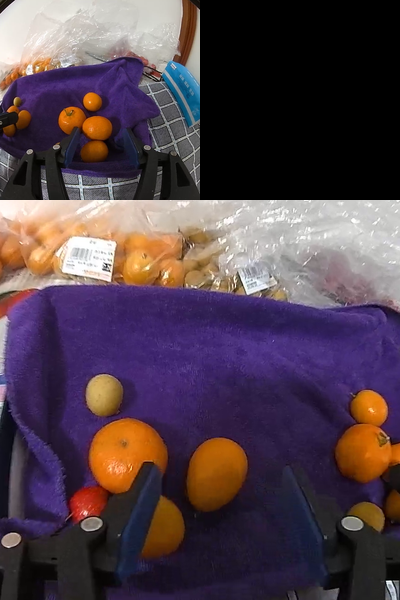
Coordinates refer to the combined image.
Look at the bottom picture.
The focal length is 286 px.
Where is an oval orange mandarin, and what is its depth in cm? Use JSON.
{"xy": [216, 473], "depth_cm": 14.3}
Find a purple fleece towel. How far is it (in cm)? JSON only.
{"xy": [227, 362], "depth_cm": 22.0}
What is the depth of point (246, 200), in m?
0.228
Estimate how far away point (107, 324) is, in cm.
19.0
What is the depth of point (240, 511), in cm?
15.9
